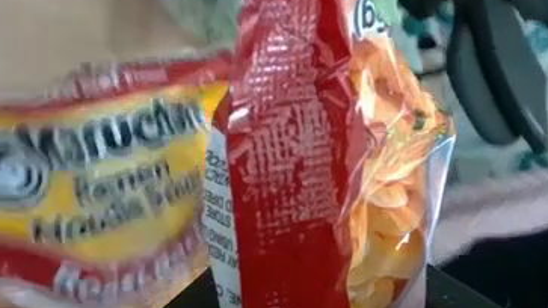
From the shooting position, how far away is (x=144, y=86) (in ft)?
0.53

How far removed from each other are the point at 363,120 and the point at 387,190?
0.01 meters

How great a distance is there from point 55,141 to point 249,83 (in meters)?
0.09

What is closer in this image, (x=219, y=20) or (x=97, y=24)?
(x=219, y=20)

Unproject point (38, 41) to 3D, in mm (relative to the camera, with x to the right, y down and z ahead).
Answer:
(-101, -48, 211)

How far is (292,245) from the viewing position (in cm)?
6.3

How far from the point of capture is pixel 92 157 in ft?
0.47

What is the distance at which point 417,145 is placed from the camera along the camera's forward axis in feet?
0.23

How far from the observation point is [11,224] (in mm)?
131

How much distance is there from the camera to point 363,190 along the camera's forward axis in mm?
65

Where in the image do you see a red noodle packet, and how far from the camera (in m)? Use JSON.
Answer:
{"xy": [311, 192], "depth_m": 0.063}

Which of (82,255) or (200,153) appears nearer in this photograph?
(82,255)

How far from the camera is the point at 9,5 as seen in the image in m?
0.20

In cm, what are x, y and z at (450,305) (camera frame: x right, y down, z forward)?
(2.8, 2.4, 7.6)

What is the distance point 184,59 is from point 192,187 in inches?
1.86

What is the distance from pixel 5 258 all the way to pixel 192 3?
13.0cm

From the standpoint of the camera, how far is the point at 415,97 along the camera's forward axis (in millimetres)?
71

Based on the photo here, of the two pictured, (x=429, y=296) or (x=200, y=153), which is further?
(x=200, y=153)
